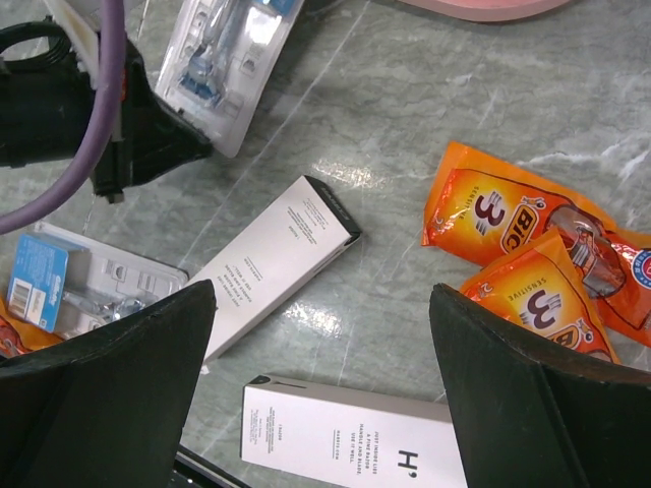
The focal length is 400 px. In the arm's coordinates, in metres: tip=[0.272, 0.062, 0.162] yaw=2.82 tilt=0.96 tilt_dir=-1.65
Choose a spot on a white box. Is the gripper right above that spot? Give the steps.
White box: at (306, 228)
Where the gripper would land: (395, 276)
Gap right in the image ≈ -0.055 m
Gap up in the image ≈ 0.033 m
Image right, in the arm's axes = (cos(yaw), sin(yaw)) = (cos(2.82), sin(2.82)) = (-0.949, 0.316)
Image up, in the arm's axes = (-sin(yaw), cos(yaw)) = (-0.316, -0.949)
Move = gap right · image right + gap up · image up = -0.055 · (-0.949, 0.316) + 0.033 · (-0.316, -0.949) = (0.042, -0.049) m
Target = tip + move = (0.272, 0.062) + (0.042, -0.049) = (0.314, 0.013) m
Length of the move = √(0.042² + (-0.049)²) = 0.065 m
Lined up (within 0.02 m)? 0.065 ≥ 0.02, so no
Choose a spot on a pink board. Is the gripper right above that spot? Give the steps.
Pink board: at (482, 14)
Where the gripper would land: (395, 276)
Gap right in the image ≈ 0.063 m
Gap up in the image ≈ 0.173 m
Image right, in the arm's axes = (cos(yaw), sin(yaw)) = (cos(2.82), sin(2.82)) = (-0.949, 0.316)
Image up, in the arm's axes = (-sin(yaw), cos(yaw)) = (-0.316, -0.949)
Move = gap right · image right + gap up · image up = 0.063 · (-0.949, 0.316) + 0.173 · (-0.316, -0.949) = (-0.114, -0.144) m
Target = tip + move = (0.272, 0.062) + (-0.114, -0.144) = (0.158, -0.082) m
Length of the move = √((-0.114)² + (-0.144)²) = 0.184 m
Lined up (within 0.02 m)? 0.184 ≥ 0.02, so no
